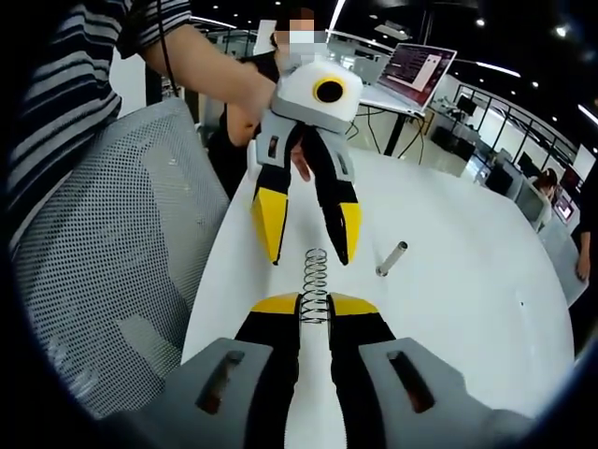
For the log: distance between the surface at column 347, row 274 and the surface at column 172, row 124?
A. 52 cm B. 29 cm
Answer:
B. 29 cm
How much distance separates the camera from the surface at column 186, row 152?
A. 42 cm B. 5 cm C. 10 cm D. 20 cm
Answer:
D. 20 cm
Estimate the distance between the camera and the surface at column 191, row 318.
A. 8 cm B. 33 cm C. 4 cm D. 17 cm
Answer:
D. 17 cm
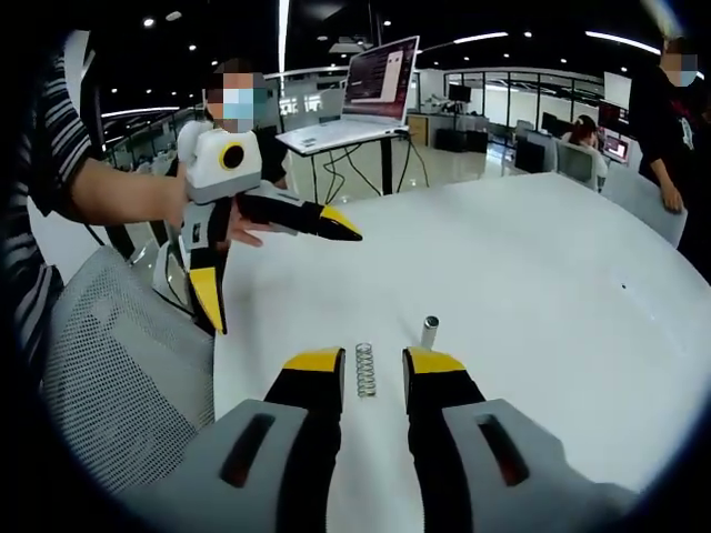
For the log: distance between the surface at column 512, row 325 and the surface at column 421, row 122?
A. 266 cm B. 79 cm C. 145 cm D. 489 cm
Answer:
D. 489 cm
How much distance separates the camera from the surface at column 403, row 239?
A. 40 cm B. 65 cm
Answer:
A. 40 cm
Estimate the distance between the camera and the surface at column 476, row 330.
A. 23 cm B. 37 cm
Answer:
A. 23 cm
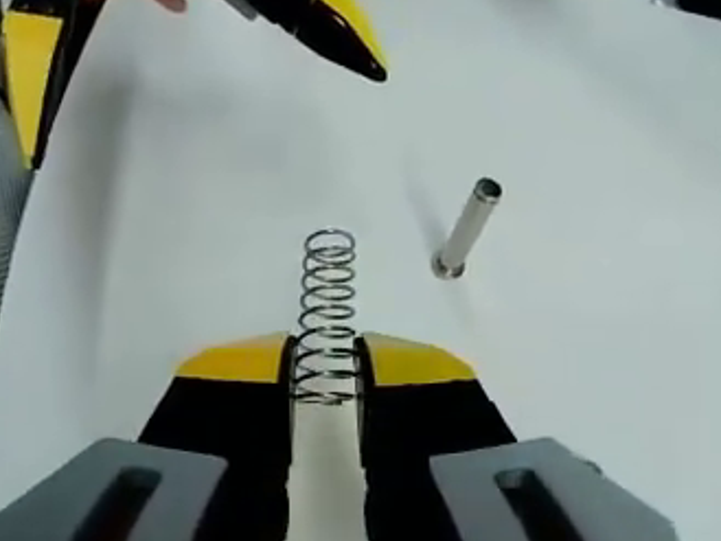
For the log: distance between the surface at column 531, row 71 and the surface at column 641, row 242?
A. 64 cm B. 37 cm C. 21 cm
Answer:
C. 21 cm
How much distance separates the camera from the surface at column 51, row 12?
A. 39 cm B. 10 cm C. 20 cm
Answer:
B. 10 cm
Estimate the distance between the camera and the surface at column 531, row 71.
A. 40 cm B. 75 cm
Answer:
A. 40 cm
